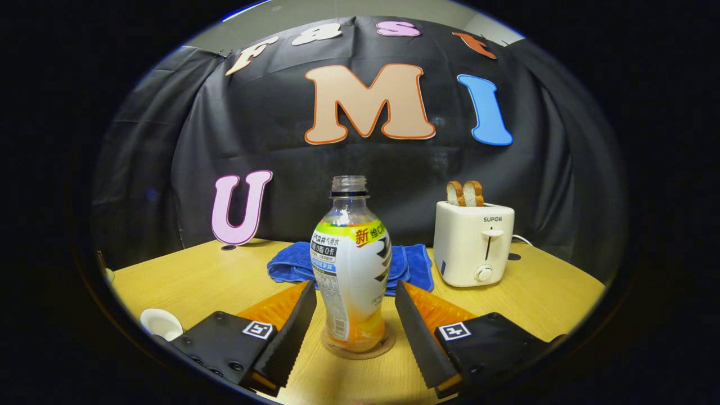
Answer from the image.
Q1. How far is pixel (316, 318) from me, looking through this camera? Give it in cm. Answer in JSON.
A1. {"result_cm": 21.9}

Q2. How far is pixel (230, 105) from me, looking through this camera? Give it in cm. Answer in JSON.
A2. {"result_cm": 47.7}

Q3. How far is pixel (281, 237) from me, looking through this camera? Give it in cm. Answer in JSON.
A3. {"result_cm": 57.1}

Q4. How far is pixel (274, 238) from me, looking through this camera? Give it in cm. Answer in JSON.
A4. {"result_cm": 57.6}

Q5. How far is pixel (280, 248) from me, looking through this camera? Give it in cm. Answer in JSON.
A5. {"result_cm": 51.0}

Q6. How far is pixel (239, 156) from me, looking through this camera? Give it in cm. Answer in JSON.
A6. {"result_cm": 52.4}

